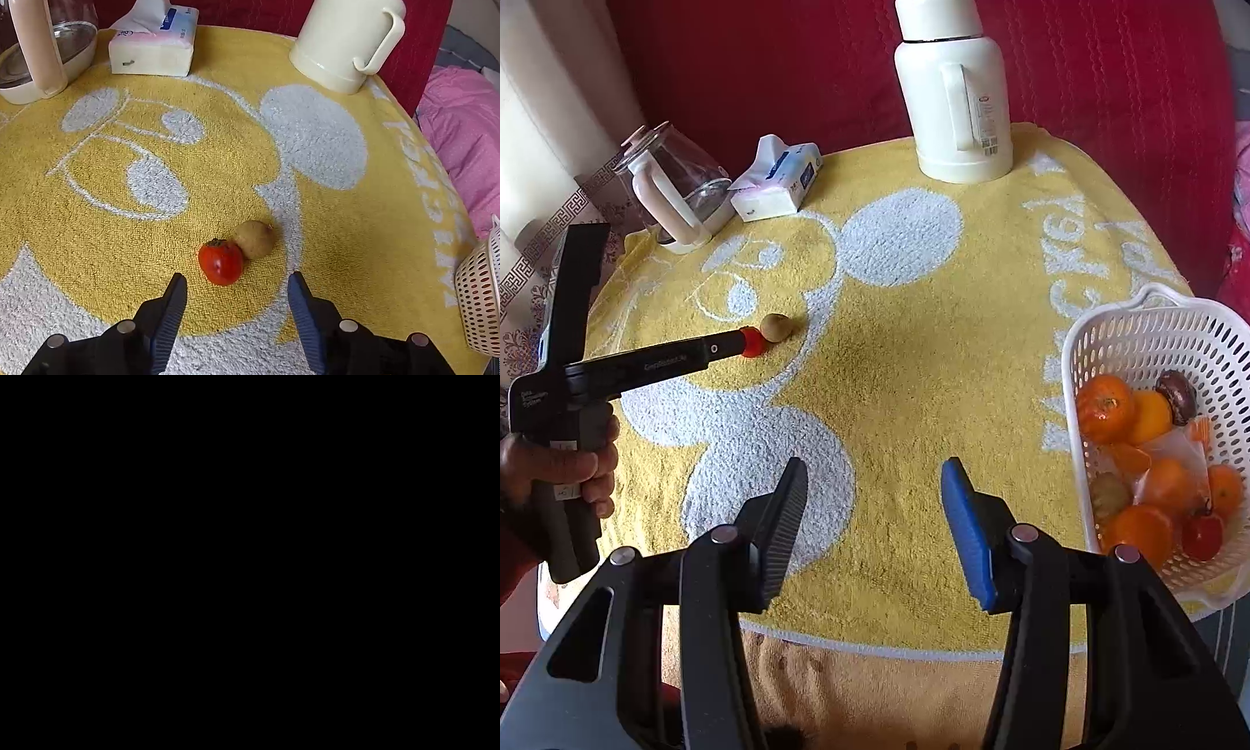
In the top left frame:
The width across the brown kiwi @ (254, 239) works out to 0.026 metres.
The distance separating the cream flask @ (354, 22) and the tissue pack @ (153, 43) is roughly 0.242 metres.
